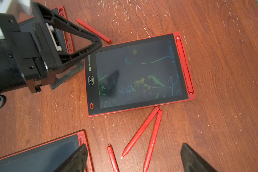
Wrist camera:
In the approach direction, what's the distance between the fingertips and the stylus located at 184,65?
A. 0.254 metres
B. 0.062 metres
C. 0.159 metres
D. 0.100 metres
C
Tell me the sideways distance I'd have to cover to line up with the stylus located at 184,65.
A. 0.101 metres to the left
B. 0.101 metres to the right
B
